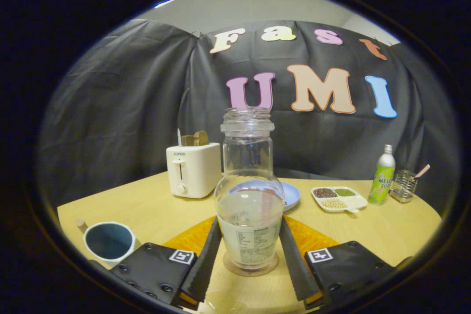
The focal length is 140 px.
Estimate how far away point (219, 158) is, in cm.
50.3
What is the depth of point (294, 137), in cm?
69.5
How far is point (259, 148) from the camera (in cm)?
10.3
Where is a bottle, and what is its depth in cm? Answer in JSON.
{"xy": [248, 190], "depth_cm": 10.4}
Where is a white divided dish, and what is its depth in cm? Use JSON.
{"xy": [353, 202], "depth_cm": 29.7}
